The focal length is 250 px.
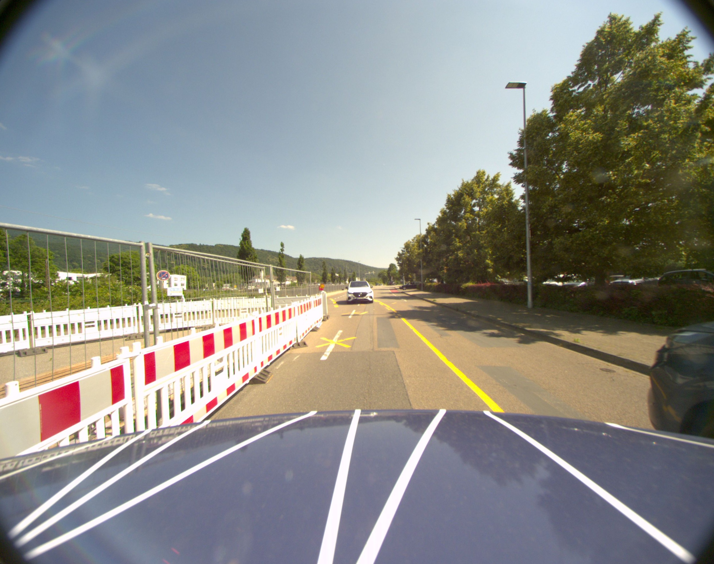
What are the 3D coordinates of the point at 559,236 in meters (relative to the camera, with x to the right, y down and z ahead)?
(8.83, -2.14, 11.02)

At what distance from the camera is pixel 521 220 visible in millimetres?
11974

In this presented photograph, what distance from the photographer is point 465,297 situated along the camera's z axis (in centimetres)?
1976

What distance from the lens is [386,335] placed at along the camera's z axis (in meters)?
7.80

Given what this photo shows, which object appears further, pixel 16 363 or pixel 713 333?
pixel 16 363

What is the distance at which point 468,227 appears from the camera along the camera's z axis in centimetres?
2252

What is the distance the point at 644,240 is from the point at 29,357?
61.4ft

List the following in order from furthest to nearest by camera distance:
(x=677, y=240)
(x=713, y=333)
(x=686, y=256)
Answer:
(x=686, y=256) > (x=677, y=240) > (x=713, y=333)

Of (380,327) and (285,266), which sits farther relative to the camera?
(285,266)

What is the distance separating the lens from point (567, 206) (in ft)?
28.4

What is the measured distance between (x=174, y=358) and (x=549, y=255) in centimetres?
1370

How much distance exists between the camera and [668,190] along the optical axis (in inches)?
313

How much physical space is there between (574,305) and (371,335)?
777 cm

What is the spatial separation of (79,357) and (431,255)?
32.8m

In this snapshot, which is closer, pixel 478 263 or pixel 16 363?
pixel 16 363

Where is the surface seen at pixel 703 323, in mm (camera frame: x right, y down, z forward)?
(7922, 901, 5757)

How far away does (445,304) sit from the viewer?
15741 mm

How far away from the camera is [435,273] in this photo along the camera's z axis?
114 feet

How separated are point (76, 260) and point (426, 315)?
11.7 m

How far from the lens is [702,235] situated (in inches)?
299

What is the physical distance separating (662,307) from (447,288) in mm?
17445

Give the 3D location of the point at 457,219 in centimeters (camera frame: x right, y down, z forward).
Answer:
(918, -598, 2312)

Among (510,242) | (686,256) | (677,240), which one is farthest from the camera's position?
(510,242)
